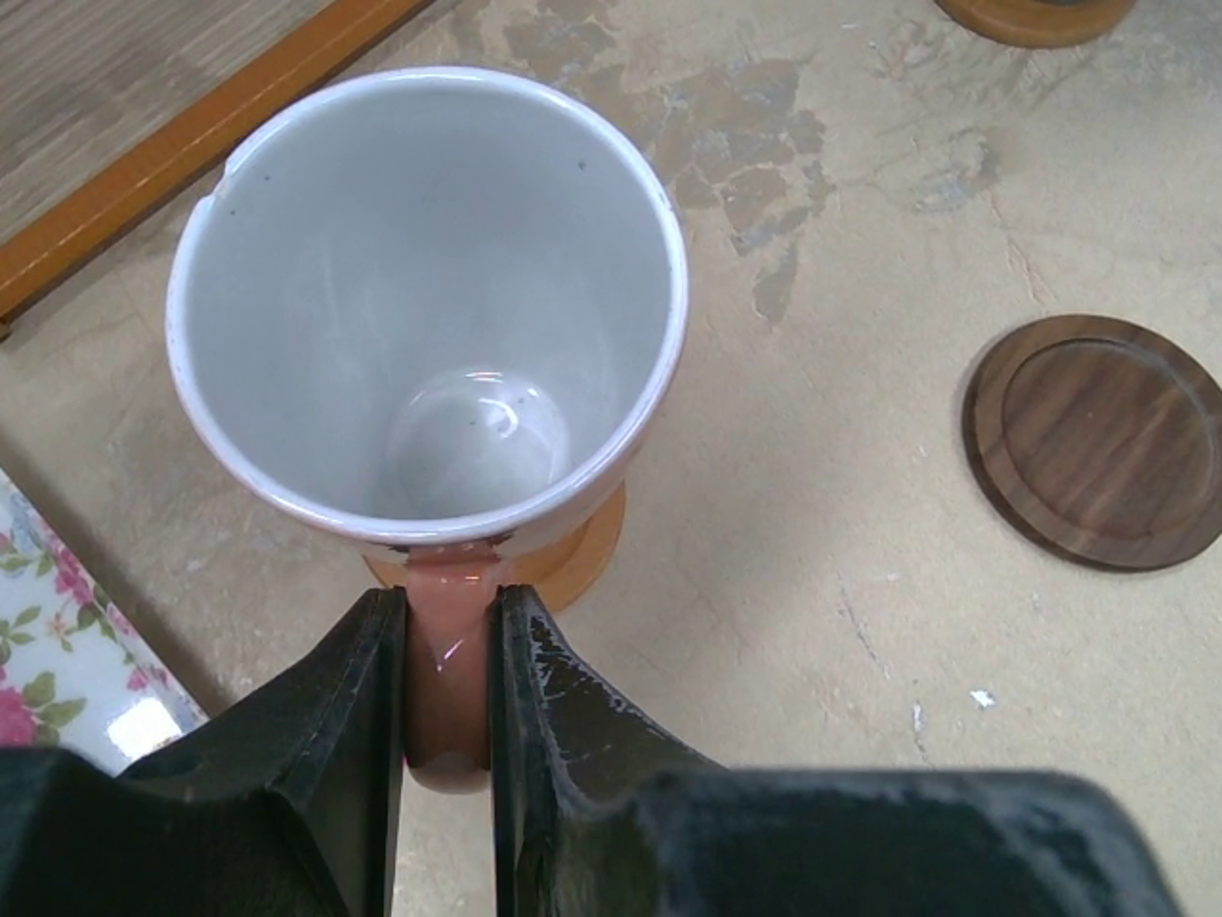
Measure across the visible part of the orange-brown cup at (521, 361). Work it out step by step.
Actual size ≈ 7.1 cm
Opposite edges: (283, 512), (685, 258)
Size in pixels = √((685 - 283)² + (512 - 258)²) = 476 px
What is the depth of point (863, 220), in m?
0.303
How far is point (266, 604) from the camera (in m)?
0.266
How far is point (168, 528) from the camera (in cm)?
27.5
